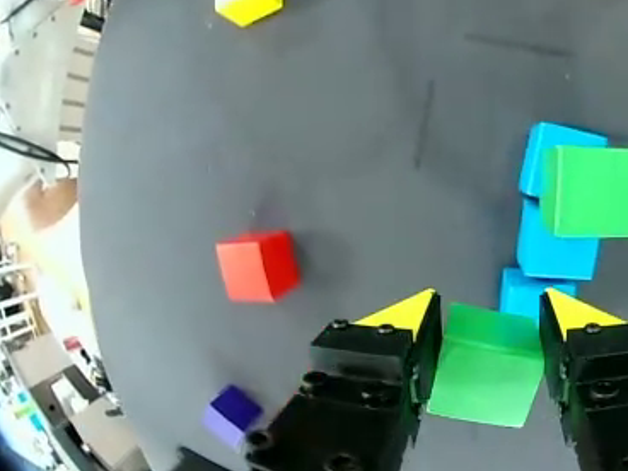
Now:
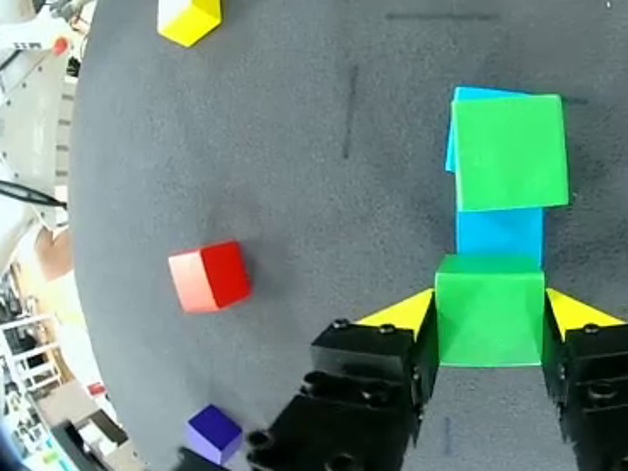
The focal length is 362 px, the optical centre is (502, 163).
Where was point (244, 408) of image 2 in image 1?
[268, 391]
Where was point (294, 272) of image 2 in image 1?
[348, 266]
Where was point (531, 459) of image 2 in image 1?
[543, 444]
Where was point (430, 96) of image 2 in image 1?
[501, 119]
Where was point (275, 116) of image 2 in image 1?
[341, 116]
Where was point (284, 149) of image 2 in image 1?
[348, 149]
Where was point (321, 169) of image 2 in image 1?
[387, 174]
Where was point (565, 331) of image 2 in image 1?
on the gripper
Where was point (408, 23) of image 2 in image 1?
[484, 45]
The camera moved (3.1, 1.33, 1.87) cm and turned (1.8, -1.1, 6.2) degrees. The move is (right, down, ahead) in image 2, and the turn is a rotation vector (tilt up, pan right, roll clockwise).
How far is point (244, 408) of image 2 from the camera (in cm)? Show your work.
Match in image 1: (268, 391)
Lens distortion: too large to triangulate
Depth by eye ≈ 14.1 cm
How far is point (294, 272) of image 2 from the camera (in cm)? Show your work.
Match in image 1: (348, 266)
Lens distortion: too large to triangulate
Depth by eye ≈ 14.6 cm
